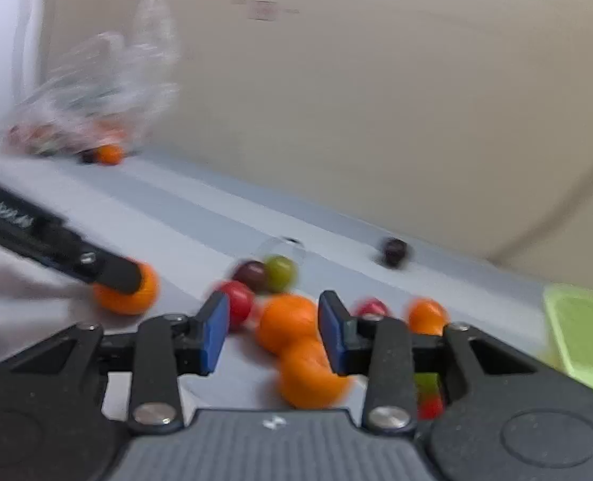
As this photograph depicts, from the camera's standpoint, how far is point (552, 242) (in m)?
0.38

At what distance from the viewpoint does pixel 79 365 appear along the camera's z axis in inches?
2.76

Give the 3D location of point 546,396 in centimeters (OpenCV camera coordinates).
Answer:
(4.4, 2.8, 5.7)

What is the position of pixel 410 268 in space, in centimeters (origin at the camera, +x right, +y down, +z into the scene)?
(10.9, 2.8, 37.3)

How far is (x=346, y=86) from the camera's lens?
42.4 cm

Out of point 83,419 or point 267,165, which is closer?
point 83,419

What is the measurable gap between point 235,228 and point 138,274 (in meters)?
0.17

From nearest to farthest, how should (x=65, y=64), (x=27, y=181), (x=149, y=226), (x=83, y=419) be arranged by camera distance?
(x=83, y=419) < (x=149, y=226) < (x=27, y=181) < (x=65, y=64)

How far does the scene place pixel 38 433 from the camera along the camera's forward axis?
0.05 meters

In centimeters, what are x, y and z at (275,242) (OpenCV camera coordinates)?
(-1.9, 0.2, 37.6)

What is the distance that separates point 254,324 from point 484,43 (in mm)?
343

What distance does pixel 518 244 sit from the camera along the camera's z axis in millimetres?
399

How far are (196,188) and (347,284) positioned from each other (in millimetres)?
239

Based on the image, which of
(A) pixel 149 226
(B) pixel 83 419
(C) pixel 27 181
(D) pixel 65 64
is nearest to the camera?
(B) pixel 83 419

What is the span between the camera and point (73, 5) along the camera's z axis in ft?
1.85

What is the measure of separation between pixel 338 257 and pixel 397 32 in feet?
0.80

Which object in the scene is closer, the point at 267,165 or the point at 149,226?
the point at 149,226

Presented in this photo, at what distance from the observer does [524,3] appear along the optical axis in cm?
30.4

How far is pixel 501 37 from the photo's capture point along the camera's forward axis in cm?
32.9

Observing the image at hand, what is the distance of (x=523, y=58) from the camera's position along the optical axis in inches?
12.89

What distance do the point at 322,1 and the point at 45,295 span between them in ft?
1.33

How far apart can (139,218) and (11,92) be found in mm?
689

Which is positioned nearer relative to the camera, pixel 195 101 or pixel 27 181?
pixel 27 181
